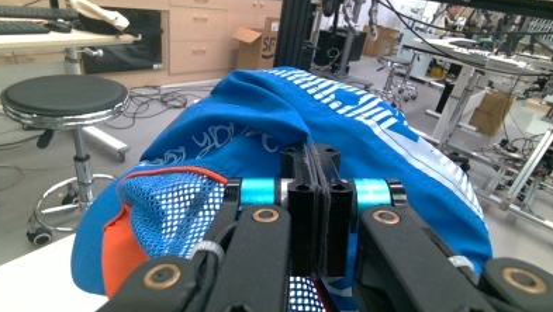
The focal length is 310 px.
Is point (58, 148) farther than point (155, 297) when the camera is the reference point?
Yes

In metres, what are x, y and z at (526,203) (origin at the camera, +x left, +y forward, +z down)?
(-1.389, 1.671, 0.261)

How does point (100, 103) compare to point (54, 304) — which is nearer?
point (54, 304)

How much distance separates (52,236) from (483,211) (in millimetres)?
2045

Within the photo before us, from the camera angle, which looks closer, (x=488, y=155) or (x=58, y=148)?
(x=58, y=148)

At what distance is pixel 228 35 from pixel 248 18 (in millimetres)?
270

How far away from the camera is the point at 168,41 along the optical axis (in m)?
2.490

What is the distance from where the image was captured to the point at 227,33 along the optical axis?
284.4 cm

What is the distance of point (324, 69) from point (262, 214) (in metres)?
3.637

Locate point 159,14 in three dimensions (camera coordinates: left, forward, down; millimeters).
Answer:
(905, 2357, -1097)

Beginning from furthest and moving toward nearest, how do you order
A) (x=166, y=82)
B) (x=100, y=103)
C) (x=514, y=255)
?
(x=166, y=82), (x=514, y=255), (x=100, y=103)

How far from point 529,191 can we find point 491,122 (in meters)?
1.242

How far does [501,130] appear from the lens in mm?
2789

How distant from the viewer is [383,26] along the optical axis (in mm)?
4262

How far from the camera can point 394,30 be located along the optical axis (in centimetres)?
433.5

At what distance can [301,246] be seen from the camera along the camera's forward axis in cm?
8.7

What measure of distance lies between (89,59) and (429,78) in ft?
12.407

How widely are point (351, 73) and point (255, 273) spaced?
3859 millimetres

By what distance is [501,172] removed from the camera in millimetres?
1949

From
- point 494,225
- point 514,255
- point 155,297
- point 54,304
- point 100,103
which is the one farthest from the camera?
point 494,225

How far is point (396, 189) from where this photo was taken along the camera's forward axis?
0.087 meters

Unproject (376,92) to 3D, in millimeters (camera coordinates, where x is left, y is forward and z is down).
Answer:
(-1028, 3131, -660)

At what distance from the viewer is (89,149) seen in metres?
1.617
